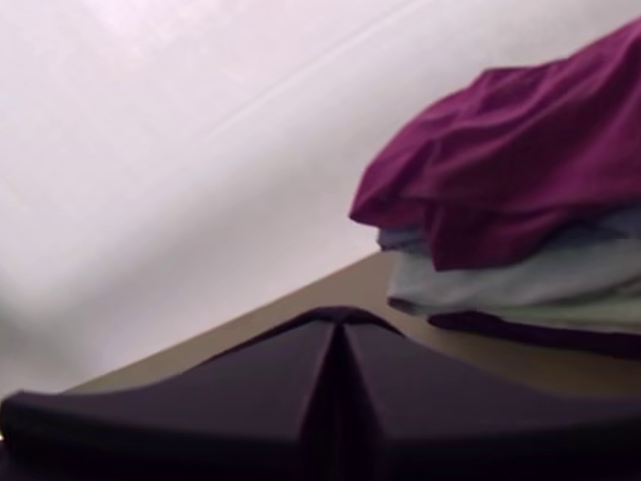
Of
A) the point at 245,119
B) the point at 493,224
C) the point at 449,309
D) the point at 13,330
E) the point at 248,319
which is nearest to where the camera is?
the point at 493,224

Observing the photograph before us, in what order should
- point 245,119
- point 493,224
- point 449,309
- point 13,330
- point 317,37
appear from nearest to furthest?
point 493,224 → point 449,309 → point 317,37 → point 245,119 → point 13,330

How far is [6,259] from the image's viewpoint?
0.69 meters

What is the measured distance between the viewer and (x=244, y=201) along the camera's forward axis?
1.989 ft

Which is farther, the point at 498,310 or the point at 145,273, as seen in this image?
the point at 145,273

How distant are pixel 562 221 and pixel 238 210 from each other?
1.430ft

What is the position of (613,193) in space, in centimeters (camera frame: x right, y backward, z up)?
(15.0, -21.7, 2.2)

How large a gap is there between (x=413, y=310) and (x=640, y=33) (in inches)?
10.50

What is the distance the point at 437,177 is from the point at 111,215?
1.567 feet

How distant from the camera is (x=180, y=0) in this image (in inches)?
18.16

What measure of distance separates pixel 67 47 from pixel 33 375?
0.71m

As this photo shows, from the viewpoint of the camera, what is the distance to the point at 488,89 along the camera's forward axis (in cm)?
33.2

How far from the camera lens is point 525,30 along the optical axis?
1.541 feet

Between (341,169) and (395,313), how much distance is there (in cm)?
19.6

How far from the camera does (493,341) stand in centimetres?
37.6

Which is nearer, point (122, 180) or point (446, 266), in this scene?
point (446, 266)

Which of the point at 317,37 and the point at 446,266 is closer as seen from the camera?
the point at 446,266

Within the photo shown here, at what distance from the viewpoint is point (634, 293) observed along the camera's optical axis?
0.770ft

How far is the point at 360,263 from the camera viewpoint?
56.5cm

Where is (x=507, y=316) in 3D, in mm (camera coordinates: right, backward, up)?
(134, -332, -57)

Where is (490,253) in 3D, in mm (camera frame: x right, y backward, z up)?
(113, -313, -10)

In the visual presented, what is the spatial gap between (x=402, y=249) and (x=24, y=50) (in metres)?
0.50

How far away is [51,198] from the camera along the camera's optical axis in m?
0.61
